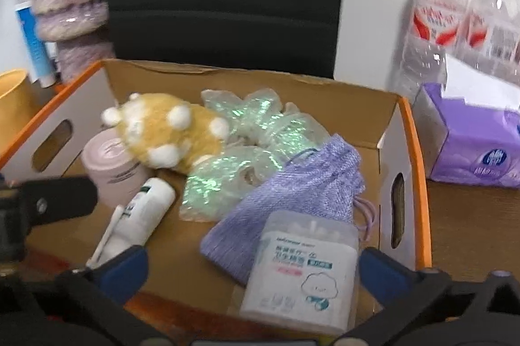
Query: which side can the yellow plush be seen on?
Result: left
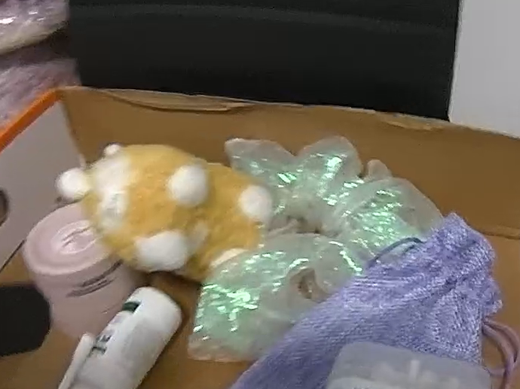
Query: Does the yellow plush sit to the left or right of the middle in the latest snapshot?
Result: left
